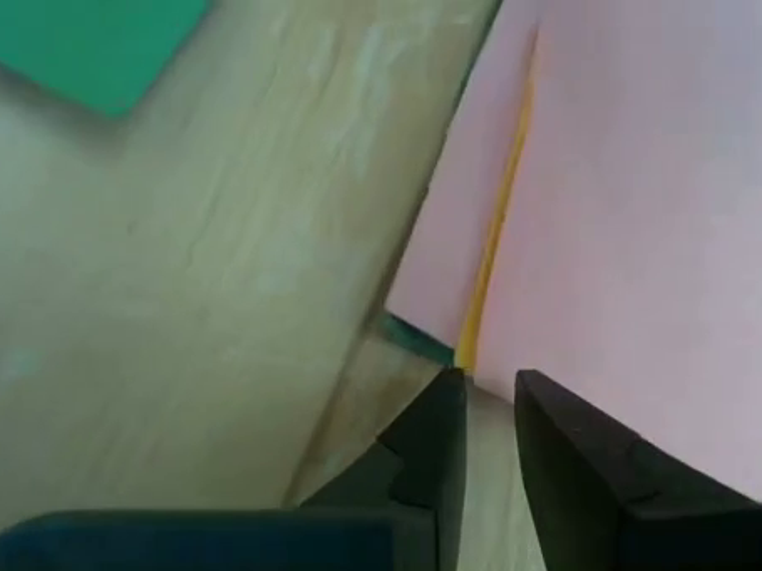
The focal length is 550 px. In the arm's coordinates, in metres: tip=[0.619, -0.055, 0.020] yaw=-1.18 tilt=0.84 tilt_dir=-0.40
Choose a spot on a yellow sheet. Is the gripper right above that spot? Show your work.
Yellow sheet: pixel (501, 198)
Going straight down, the gripper lands at: (451, 399)
Error right in the picture ≈ 0.011 m
Error up in the picture ≈ 0.048 m
Picture right, in the arm's axes = (cos(yaw), sin(yaw)) = (cos(-1.18), sin(-1.18)) = (0.381, -0.925)
Picture up, in the arm's axes = (-sin(yaw), cos(yaw)) = (0.925, 0.381)
Move = error right × picture right + error up × picture up = 0.011 × (0.381, -0.925) + 0.048 × (0.925, 0.381) = (0.049, 0.008) m
Goal = tip + move = (0.619, -0.055) + (0.049, 0.008) = (0.668, -0.047) m
Distance to move = √(0.049² + 0.008²) = 0.050 m
Lined up (within 0.02 m)? 0.050 ≥ 0.02, so no
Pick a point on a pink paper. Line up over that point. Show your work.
Pink paper: pixel (699, 235)
Going straight down, the gripper lands at: (451, 399)
Error right in the picture ≈ 0.105 m
Error up in the picture ≈ 0.058 m
Picture right, in the arm's axes = (cos(yaw), sin(yaw)) = (cos(-1.18), sin(-1.18)) = (0.381, -0.925)
Picture up, in the arm's axes = (-sin(yaw), cos(yaw)) = (0.925, 0.381)
Move = error right × picture right + error up × picture up = 0.105 × (0.381, -0.925) + 0.058 × (0.925, 0.381) = (0.094, -0.075) m
Goal = tip + move = (0.619, -0.055) + (0.094, -0.075) = (0.713, -0.130) m
Distance to move = √(0.094² + (-0.075)²) = 0.120 m
Already lined up (within 0.02 m)? 0.120 ≥ 0.02, so no
